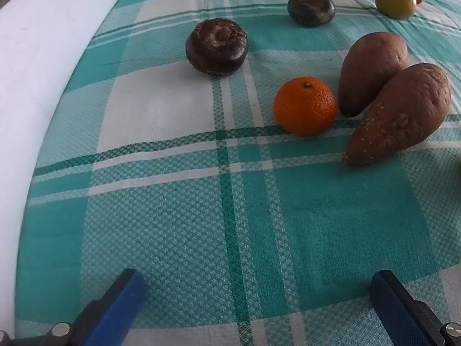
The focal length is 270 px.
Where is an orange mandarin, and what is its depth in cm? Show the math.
Position in the image: (305, 106)
Edges: (272, 106), (337, 106)
Span in pixels = 337 − 272 = 65 px
Real span ≈ 3.4 cm
Distance = focal length × real span ÷ span in pixels = 270 × 3.4 ÷ 65 = 14.1 cm
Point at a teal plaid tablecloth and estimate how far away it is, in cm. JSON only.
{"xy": [243, 212], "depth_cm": 12.5}
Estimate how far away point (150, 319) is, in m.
0.102
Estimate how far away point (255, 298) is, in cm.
10.7
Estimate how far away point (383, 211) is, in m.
0.124
